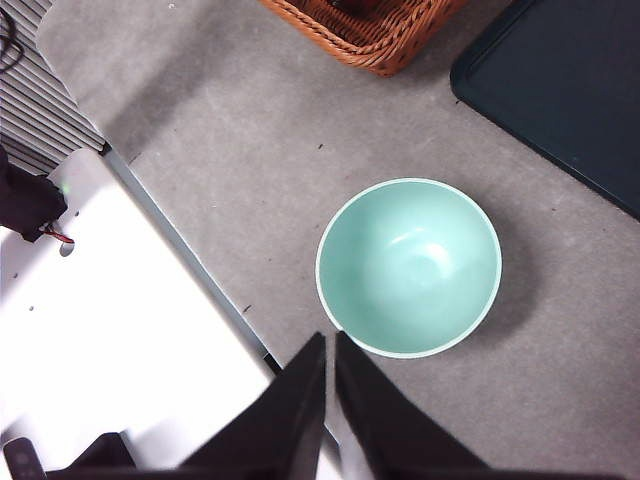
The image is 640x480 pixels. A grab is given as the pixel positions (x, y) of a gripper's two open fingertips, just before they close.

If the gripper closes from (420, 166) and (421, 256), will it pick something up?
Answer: Yes

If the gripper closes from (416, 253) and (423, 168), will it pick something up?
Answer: Yes

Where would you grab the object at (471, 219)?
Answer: [[323, 324], [389, 284]]

